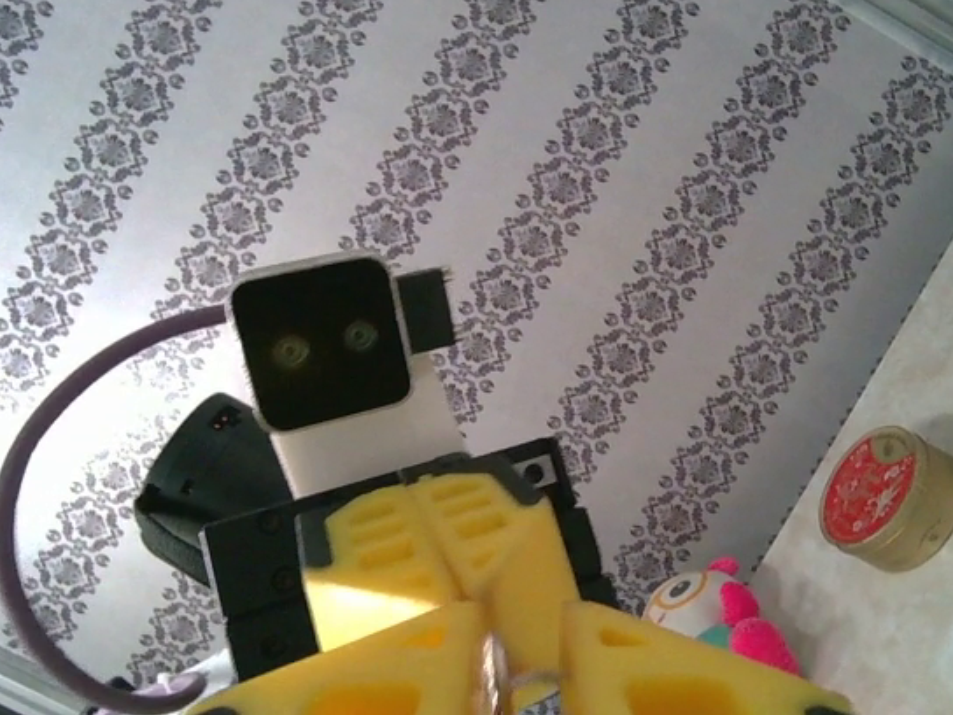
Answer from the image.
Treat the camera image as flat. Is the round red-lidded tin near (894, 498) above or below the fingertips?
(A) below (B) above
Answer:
(B)
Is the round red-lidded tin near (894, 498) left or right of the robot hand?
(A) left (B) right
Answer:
(B)
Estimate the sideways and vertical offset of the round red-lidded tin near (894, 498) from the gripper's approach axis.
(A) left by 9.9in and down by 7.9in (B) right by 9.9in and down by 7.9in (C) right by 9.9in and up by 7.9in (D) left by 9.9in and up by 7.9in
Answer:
(B)
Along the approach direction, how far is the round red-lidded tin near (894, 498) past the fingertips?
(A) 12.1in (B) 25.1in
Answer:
(A)
